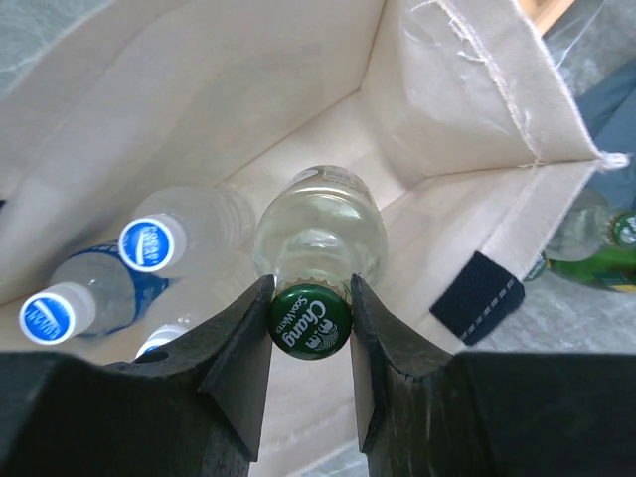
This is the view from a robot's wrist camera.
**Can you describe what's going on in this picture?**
A black gripper is holding a bottle by its green cap over an open, pale fabric bag. Other bottles with blue-and-white caps are already inside the bag. More bottles, including a green one, can be seen outside it on the right.

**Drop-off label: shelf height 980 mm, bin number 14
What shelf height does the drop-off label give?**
980 mm

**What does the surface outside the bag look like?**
Grey and mottled

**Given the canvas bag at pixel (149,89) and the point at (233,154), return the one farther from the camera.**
The point at (233,154), it's more distant.

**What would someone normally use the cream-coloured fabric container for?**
It is normally used for holding and carrying things.

